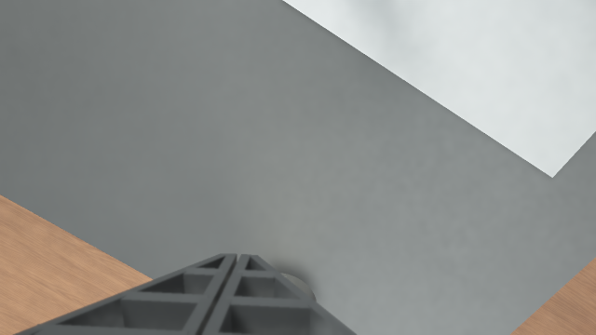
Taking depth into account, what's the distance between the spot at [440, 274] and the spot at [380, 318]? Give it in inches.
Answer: Roughly 3.4 inches.
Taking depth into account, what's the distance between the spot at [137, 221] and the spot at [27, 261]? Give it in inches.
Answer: Roughly 48.6 inches.
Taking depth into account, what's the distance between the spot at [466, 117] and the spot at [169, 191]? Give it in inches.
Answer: Roughly 11.9 inches.
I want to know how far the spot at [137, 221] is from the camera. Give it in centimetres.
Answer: Roughly 42.2 centimetres.
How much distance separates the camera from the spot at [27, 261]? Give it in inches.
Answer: The camera is 53.3 inches from the spot at [27, 261].
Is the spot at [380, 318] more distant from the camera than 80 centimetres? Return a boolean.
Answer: False
